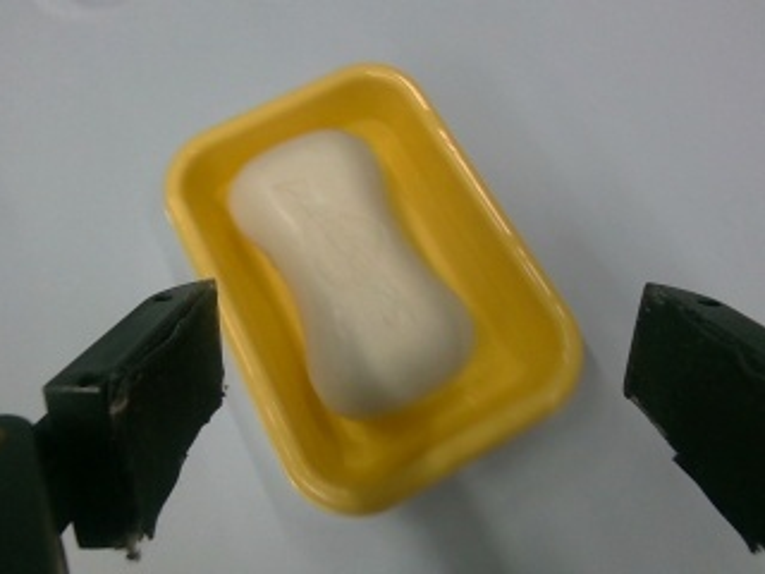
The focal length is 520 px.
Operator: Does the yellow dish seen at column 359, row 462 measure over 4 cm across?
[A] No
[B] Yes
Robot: B
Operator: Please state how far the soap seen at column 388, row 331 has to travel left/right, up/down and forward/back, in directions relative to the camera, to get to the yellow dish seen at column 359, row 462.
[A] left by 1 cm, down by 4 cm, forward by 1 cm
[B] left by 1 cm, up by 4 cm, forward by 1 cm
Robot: A
